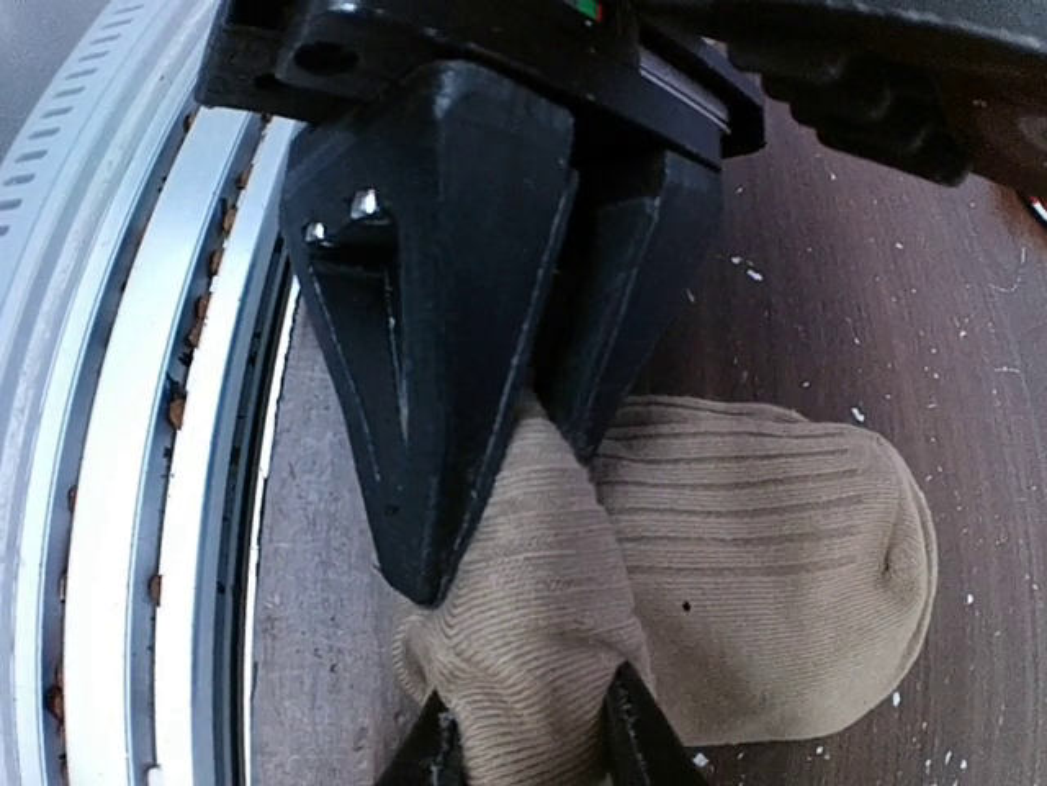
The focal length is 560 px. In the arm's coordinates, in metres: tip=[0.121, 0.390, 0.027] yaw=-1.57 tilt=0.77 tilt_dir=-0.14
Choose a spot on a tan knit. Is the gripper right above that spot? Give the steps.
Tan knit: at (764, 533)
Where the gripper would land: (540, 687)
Error right in the picture: about 0.052 m
Error up in the picture: about 0.028 m
Picture right, in the arm's axes = (cos(yaw), sin(yaw)) = (cos(-1.57), sin(-1.57)) = (0.001, -1.000)
Picture up, in the arm's axes = (-sin(yaw), cos(yaw)) = (1.000, 0.001)
Move = error right * picture right + error up * picture up = 0.052 * (0.001, -1.000) + 0.028 * (1.000, 0.001) = (0.028, -0.052) m
Target = tip + move = (0.121, 0.390) + (0.028, -0.052) = (0.149, 0.338) m
Distance to move = sqrt(0.028^2 + (-0.052)^2) = 0.059 m
Lined up (within 0.02 m)? 0.059 >= 0.02, so no
